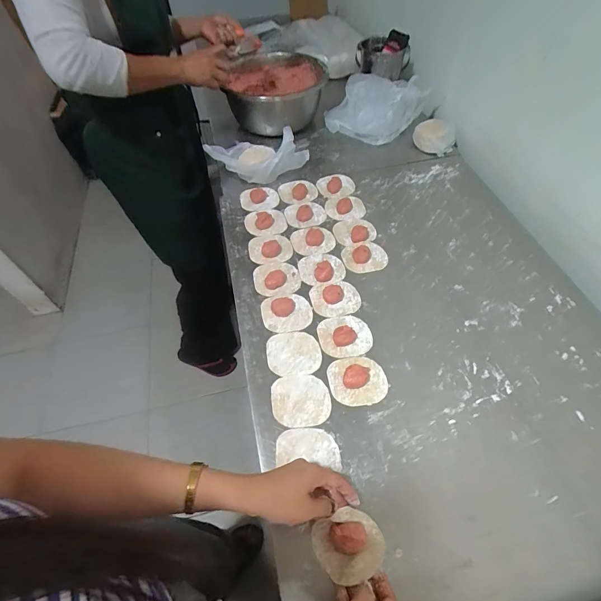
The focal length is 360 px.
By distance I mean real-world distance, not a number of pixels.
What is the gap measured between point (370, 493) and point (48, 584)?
14.82 inches

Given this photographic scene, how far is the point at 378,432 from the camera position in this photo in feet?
1.65

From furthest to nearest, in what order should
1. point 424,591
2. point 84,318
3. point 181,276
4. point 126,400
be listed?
point 84,318, point 126,400, point 181,276, point 424,591

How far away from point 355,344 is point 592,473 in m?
0.35

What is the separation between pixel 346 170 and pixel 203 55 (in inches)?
17.26

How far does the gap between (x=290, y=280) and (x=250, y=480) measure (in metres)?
0.37

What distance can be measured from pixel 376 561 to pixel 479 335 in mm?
369

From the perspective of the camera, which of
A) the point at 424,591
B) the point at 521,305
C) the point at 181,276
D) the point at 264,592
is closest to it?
the point at 424,591

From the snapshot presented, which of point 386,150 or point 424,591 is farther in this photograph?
point 386,150

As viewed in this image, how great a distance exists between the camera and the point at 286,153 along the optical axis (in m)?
0.81

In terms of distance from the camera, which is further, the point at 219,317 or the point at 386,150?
the point at 219,317

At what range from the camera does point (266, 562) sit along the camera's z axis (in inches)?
42.16

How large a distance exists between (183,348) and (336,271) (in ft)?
3.17

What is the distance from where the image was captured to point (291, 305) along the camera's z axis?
62.4cm

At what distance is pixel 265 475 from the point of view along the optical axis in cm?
39.7

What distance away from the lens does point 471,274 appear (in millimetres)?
670

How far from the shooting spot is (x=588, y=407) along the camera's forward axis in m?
0.51

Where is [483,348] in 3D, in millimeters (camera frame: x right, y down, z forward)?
(296, 78, 575)

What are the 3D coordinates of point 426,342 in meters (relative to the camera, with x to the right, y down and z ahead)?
(0.207, 0.070, 0.587)

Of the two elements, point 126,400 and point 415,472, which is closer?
point 415,472

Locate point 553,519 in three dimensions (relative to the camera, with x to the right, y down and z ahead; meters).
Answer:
(0.311, 0.269, 0.438)

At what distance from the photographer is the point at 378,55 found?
960 millimetres

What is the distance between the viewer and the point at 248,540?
43.17 inches
